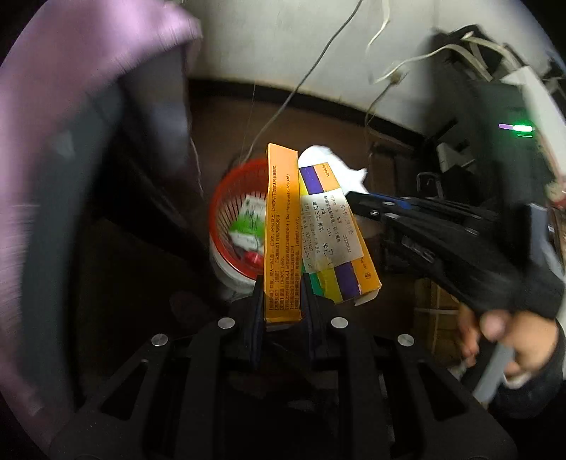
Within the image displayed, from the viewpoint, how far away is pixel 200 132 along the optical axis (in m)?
0.855

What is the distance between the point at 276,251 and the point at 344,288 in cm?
4.3

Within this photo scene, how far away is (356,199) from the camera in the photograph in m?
0.164

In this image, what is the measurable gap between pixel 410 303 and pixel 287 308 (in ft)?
3.214

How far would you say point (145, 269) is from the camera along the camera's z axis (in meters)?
0.654

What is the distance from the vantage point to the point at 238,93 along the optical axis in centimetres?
89.8

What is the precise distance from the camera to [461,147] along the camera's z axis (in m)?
0.822

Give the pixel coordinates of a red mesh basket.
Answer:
(226, 198)

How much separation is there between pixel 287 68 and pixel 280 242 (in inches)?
36.29

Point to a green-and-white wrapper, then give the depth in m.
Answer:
(247, 219), 0.449 m

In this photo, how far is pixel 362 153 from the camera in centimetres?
97.8

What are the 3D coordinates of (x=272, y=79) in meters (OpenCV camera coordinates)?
(-0.048, -0.650, 0.807)

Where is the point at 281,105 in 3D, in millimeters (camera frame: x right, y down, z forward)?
(-12, -598, 958)

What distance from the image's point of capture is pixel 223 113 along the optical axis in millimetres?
905

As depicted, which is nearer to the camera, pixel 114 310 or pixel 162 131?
pixel 162 131

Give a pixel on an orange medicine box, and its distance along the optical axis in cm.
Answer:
[283,230], 11.4 cm

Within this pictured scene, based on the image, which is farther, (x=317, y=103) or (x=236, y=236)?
(x=317, y=103)

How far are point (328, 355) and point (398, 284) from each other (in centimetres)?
94.1

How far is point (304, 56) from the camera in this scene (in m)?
0.673

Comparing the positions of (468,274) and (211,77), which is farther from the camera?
(211,77)

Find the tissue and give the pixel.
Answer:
[318, 156]
